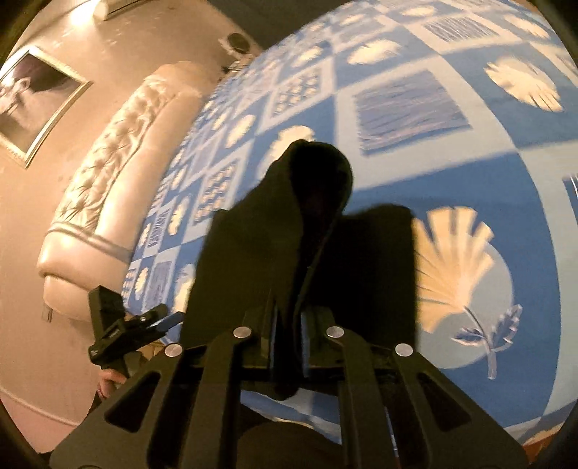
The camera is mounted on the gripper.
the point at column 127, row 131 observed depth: 1.028 meters
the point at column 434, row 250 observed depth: 0.159 meters
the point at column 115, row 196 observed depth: 0.923 meters
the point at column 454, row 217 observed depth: 0.154 meters
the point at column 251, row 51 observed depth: 1.947 meters
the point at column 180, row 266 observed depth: 0.485 meters
